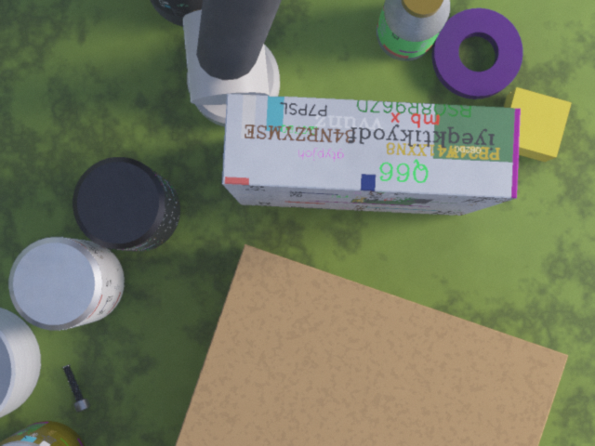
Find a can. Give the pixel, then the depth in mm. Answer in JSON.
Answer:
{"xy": [125, 205], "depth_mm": 874}

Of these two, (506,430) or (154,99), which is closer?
(506,430)

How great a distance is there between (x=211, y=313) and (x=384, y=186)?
293 mm

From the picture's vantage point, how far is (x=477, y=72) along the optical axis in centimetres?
98.1

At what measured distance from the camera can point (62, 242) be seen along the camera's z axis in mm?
874

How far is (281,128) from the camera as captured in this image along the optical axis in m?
0.746

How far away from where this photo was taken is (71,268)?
873 mm

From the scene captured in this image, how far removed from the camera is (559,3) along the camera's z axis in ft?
3.289

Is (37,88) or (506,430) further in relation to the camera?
(37,88)

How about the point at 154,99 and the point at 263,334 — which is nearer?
the point at 263,334

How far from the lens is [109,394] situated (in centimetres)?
99.1

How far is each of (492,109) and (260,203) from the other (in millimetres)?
260

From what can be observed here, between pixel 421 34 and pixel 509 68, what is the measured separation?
116mm

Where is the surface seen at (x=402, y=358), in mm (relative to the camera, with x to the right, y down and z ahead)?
(76, 99, 903)

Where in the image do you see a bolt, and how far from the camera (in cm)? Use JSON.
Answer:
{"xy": [76, 391], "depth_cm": 98.1}

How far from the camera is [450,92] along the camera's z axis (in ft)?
3.280

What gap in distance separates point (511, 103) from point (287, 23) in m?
0.192

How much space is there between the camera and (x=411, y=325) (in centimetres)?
90.4

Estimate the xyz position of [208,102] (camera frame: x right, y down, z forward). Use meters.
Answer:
(-0.063, -0.085, 0.878)
